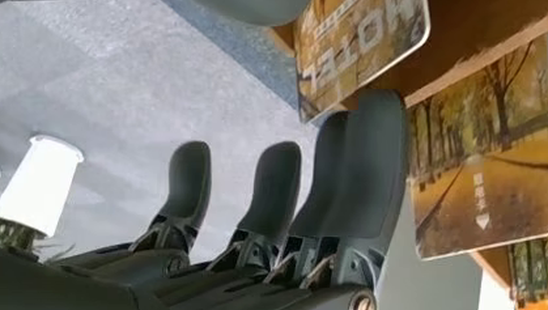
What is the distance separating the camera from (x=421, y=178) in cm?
16.3

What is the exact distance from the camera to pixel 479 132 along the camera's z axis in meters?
0.14

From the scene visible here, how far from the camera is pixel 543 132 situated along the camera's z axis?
126 millimetres

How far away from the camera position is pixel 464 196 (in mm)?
147

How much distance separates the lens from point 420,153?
0.539 feet

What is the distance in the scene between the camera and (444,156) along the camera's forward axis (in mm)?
155

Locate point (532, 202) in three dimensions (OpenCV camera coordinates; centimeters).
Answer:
(5.9, 1.1, 12.7)

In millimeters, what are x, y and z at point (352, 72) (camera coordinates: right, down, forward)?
(18, -19, 132)

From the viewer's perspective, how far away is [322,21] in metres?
0.15

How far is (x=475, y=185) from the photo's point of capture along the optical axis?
0.14 m

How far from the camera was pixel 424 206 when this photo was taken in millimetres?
161

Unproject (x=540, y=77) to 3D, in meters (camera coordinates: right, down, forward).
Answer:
(0.060, -0.018, 0.128)
